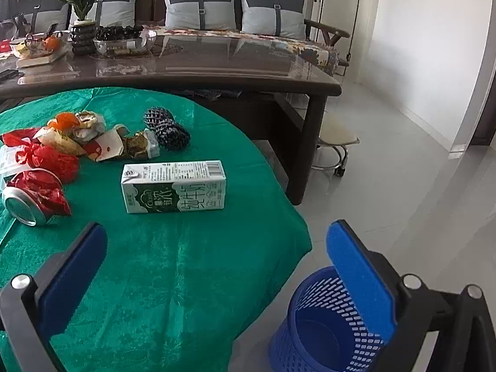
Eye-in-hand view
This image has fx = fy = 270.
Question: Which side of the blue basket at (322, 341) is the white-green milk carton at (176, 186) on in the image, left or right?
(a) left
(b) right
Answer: (a) left

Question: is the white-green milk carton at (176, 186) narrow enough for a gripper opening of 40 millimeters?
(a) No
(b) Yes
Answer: (a) No

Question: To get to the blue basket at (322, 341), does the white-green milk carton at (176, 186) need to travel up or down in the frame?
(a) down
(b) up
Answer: (a) down

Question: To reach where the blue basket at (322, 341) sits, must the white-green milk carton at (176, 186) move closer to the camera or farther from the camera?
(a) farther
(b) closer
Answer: (a) farther

